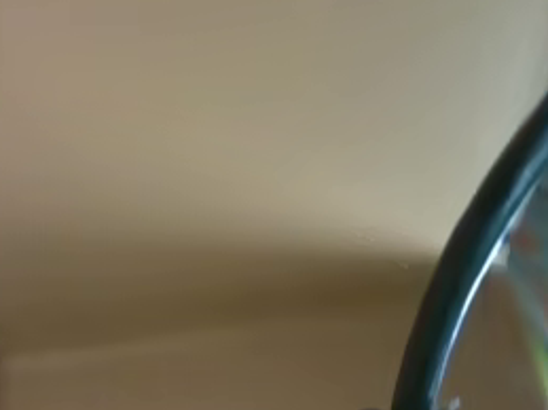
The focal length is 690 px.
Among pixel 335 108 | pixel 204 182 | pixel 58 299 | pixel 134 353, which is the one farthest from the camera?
pixel 134 353

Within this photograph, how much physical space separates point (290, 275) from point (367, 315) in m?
0.15

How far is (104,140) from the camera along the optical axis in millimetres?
675

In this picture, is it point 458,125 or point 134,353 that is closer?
point 458,125

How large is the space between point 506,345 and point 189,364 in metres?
0.47

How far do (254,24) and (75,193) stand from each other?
0.963ft

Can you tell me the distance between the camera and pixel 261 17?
0.56m

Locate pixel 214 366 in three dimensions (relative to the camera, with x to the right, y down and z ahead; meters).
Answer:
(-0.081, 0.236, 1.036)

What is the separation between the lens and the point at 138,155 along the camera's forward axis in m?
0.70

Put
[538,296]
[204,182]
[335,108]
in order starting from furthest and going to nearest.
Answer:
[538,296] → [204,182] → [335,108]

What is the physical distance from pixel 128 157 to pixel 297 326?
44.7 cm

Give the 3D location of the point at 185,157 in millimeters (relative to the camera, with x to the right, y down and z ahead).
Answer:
(-83, -47, 707)

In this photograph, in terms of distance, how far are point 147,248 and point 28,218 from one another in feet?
0.44

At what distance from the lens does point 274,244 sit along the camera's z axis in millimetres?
872

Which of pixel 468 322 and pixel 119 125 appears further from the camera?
pixel 468 322

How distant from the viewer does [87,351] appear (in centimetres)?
108.5

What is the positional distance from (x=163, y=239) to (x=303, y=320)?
0.30 m

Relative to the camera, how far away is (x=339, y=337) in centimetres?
102.3

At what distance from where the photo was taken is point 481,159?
2.477 ft

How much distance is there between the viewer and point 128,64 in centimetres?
59.2

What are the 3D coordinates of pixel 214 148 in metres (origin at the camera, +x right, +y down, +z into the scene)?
(-0.054, -0.055, 0.697)

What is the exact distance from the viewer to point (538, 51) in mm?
607

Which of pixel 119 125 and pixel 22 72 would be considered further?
pixel 119 125
